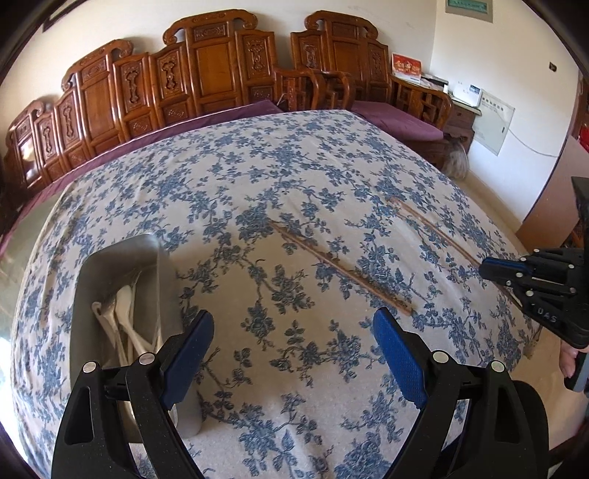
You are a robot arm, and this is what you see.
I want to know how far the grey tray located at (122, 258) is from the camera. 21.9 centimeters.
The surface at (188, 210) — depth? 31.7 centimeters.
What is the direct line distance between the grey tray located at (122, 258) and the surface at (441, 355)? 31.1 centimeters.
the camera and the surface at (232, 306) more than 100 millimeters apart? Yep.
